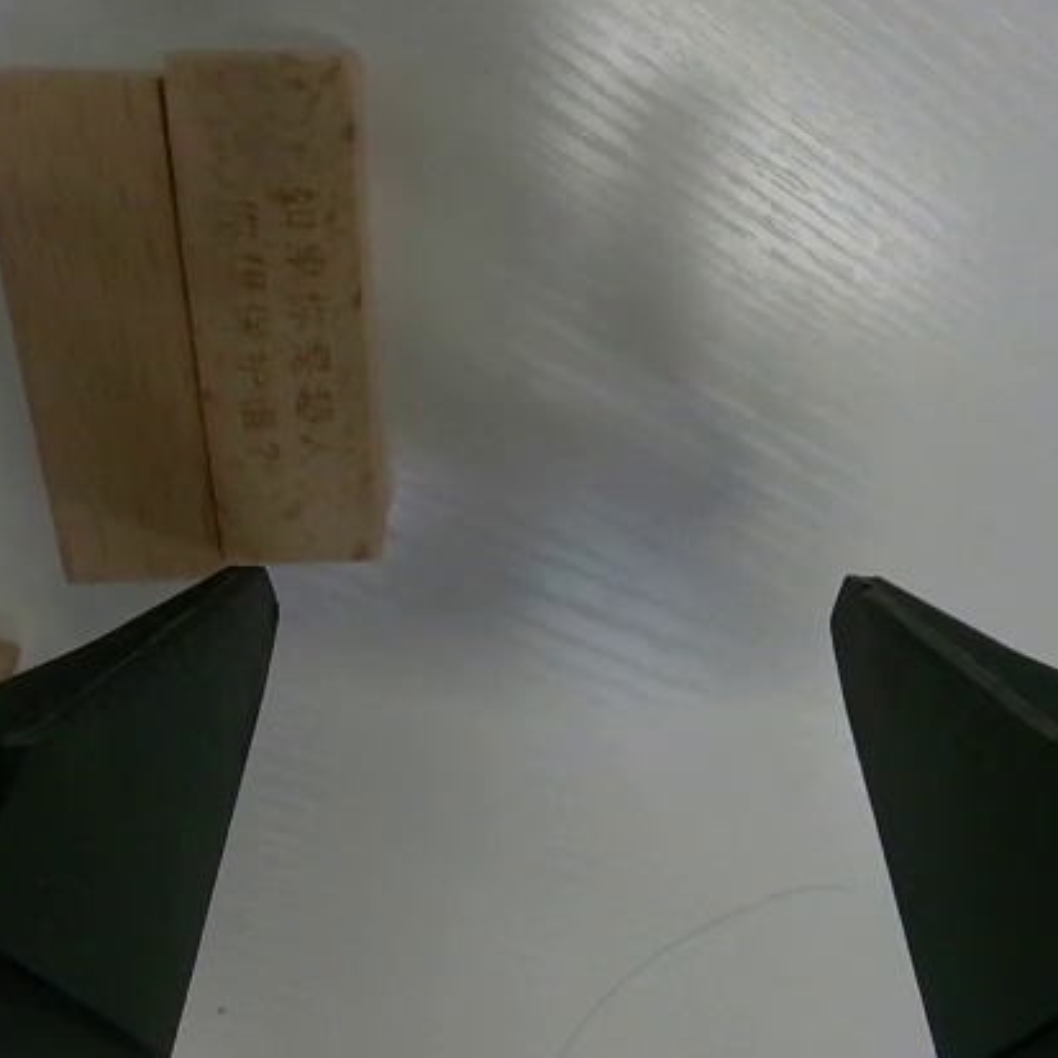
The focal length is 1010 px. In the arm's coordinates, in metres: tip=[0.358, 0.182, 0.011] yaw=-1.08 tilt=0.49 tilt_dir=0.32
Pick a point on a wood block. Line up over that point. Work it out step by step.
Wood block: pixel (70, 142)
Spot straight below the gripper: (532, 523)
Error right in the picture ~ -0.060 m
Error up in the picture ~ 0.065 m
Picture right, in the arm's axes = (cos(yaw), sin(yaw)) = (cos(-1.08), sin(-1.08)) = (0.471, -0.882)
Picture up, in the arm's axes = (-sin(yaw), cos(yaw)) = (0.882, 0.471)
Move = error right * picture right + error up * picture up = -0.060 * (0.471, -0.882) + 0.065 * (0.882, 0.471) = (0.029, 0.084) m
Target = tip + move = (0.358, 0.182) + (0.029, 0.084) = (0.387, 0.266) m
Length of the move = sqrt(0.029**2 + 0.084**2) = 0.089 m
Lined up before moving (within 0.02 m)? 0.089 >= 0.02, so no
